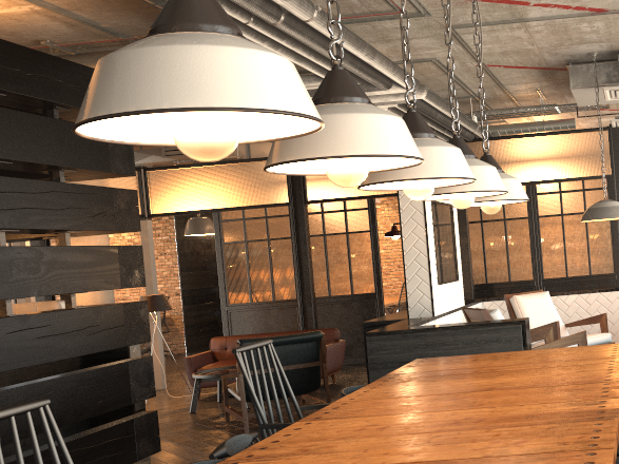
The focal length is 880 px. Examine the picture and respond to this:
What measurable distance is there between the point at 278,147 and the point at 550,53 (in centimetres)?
628

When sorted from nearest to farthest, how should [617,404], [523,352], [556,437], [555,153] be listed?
[556,437] → [617,404] → [523,352] → [555,153]

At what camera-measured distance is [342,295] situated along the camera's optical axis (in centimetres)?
1222

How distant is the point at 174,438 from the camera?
8.07 metres

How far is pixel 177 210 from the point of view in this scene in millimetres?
11871

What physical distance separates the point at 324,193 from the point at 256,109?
32.4 ft

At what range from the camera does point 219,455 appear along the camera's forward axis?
3348 mm

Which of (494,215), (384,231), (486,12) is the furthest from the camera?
(384,231)

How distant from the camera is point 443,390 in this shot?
11.6 feet

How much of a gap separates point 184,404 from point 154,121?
8817 mm

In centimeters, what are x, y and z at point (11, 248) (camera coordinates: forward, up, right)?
(561, -10, -155)

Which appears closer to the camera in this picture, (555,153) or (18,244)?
(555,153)

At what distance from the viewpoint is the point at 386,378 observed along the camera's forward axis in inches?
164

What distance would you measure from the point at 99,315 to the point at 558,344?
3230 millimetres

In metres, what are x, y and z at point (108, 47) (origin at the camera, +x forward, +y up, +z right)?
(7.45, 1.37, -1.41)

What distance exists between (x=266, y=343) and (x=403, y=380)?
2.01ft

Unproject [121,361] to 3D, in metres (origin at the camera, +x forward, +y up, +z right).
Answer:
(6.54, -0.87, -1.18)

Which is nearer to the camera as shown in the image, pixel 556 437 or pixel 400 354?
pixel 556 437

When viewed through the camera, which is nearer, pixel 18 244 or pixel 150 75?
pixel 150 75

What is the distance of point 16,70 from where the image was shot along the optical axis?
5822 mm

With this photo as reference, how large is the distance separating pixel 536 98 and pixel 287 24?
214 inches

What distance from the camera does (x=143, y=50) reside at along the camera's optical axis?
1388 mm

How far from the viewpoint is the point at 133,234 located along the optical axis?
57.5ft
